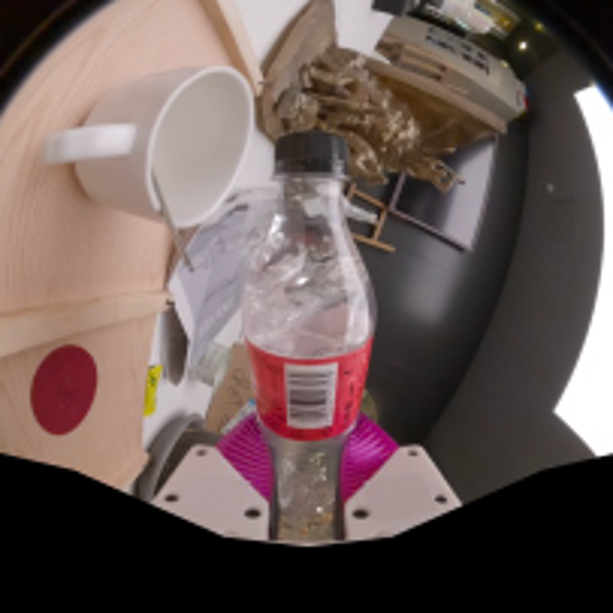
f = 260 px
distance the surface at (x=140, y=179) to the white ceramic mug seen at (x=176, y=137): 3.7 inches
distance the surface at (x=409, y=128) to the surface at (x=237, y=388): 29.3 inches
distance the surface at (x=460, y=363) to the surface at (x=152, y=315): 111.5 inches
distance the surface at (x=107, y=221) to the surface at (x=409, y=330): 97.9 inches
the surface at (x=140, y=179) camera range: 3.1 inches
